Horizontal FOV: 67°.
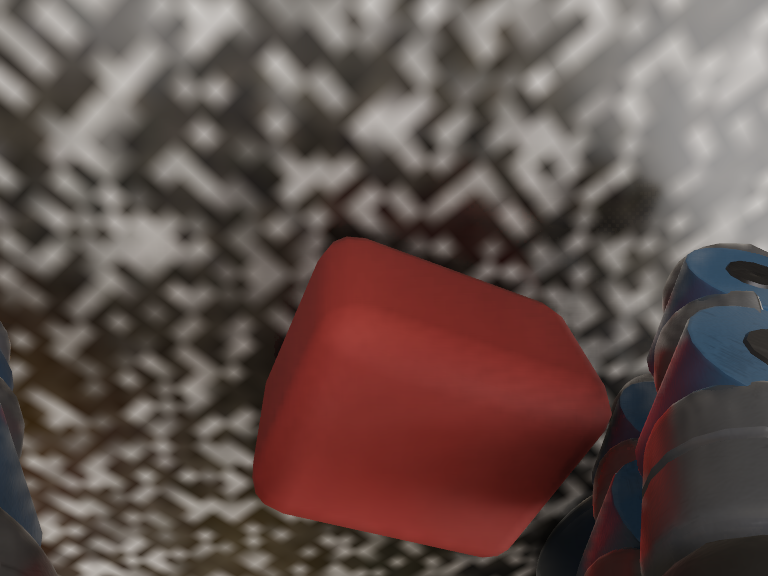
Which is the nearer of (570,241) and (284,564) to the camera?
(570,241)

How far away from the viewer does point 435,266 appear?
12.2 cm

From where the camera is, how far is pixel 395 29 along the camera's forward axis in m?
0.105

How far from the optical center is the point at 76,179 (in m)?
0.115

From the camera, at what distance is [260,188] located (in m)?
0.119

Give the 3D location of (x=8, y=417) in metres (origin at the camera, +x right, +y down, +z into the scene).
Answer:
(-0.055, 0.019, 0.084)

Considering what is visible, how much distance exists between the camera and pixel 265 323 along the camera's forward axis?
0.135 meters

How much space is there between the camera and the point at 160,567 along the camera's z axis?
177mm

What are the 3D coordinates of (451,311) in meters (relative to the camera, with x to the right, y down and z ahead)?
(0.012, 0.004, 0.107)

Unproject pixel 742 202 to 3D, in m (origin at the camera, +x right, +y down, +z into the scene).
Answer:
(0.080, -0.019, 0.128)

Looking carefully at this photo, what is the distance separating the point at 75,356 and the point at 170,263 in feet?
0.116

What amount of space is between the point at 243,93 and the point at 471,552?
103 mm

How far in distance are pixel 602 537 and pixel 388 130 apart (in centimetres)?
8.2

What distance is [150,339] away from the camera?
13.5 centimetres

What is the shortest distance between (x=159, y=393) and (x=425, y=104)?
94mm

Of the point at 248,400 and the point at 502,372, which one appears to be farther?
the point at 248,400

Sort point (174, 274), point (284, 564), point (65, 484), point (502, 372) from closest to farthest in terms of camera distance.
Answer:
point (502, 372), point (174, 274), point (65, 484), point (284, 564)

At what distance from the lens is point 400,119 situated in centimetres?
11.4

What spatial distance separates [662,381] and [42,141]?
0.117m

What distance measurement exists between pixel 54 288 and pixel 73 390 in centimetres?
2.9

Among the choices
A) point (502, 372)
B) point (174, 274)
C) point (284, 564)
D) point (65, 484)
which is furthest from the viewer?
point (284, 564)

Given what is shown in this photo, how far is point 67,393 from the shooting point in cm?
14.1

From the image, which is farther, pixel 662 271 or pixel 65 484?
pixel 65 484
